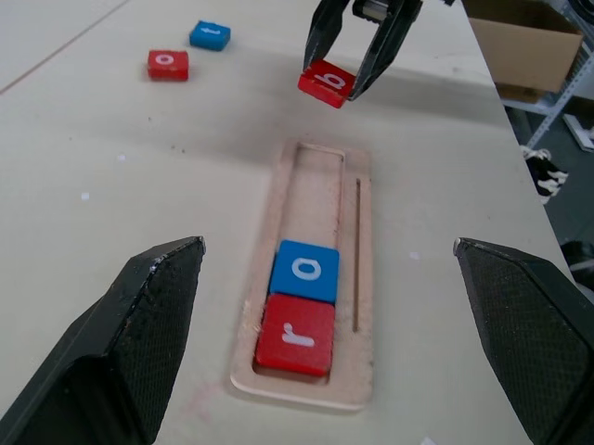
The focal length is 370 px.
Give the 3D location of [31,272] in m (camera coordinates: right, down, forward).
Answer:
(-0.117, 0.021, 0.159)

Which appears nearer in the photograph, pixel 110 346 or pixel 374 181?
pixel 110 346

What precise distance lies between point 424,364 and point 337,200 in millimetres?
100

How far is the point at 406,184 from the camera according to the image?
243 millimetres

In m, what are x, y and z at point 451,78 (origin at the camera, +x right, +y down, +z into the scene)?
(0.154, -0.146, 0.361)

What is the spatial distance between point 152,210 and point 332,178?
10.7 cm

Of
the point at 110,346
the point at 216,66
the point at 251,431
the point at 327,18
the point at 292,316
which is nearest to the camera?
the point at 110,346

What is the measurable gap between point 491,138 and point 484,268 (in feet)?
0.84

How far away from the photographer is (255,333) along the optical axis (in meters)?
0.16

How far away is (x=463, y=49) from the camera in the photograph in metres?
0.41

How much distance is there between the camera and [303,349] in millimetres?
154

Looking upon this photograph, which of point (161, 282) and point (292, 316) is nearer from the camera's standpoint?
point (161, 282)

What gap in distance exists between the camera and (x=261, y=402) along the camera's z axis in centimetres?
14.3

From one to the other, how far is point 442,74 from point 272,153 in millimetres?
229

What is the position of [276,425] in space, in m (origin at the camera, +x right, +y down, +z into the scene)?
(-0.008, 0.076, 0.139)

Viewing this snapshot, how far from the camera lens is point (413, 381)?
15.8 centimetres

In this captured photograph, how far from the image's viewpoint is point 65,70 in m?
0.26

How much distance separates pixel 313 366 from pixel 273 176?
117mm

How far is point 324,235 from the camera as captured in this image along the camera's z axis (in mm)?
199

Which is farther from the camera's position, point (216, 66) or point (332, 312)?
point (216, 66)

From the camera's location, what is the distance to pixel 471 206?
0.790 feet

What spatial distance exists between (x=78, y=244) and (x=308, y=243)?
11.2 centimetres

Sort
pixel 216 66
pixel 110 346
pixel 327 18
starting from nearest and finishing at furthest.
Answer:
1. pixel 110 346
2. pixel 327 18
3. pixel 216 66
